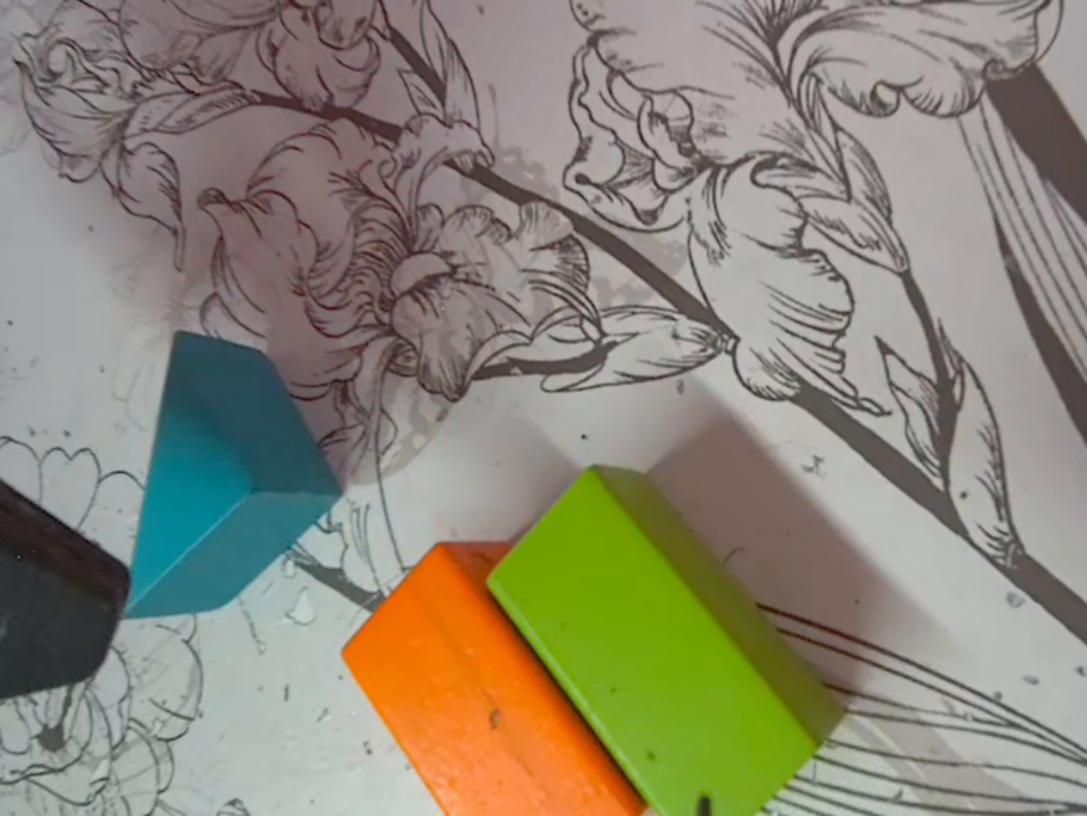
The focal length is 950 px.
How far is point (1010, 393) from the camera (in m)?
0.183
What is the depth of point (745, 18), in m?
0.211
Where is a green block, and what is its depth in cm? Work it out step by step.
Location: (705, 708)
Edge pixels: (543, 517), (777, 791)
Apparent span = √((777 − 543)² + (791 − 517)²) = 360 px
Physical span ≈ 6.1 cm
Distance from the camera = focal length × physical span ÷ apparent span = 950 × 6.1 ÷ 360 = 16.1 cm
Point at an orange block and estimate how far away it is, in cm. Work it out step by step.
Location: (518, 773)
Edge pixels: (422, 777), (559, 689)
Apparent span = √((559 − 422)² + (777 − 689)²) = 163 px
Physical span ≈ 3.1 cm
Distance from the camera = focal length × physical span ÷ apparent span = 950 × 3.1 ÷ 163 = 18.1 cm
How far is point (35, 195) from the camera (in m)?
0.265
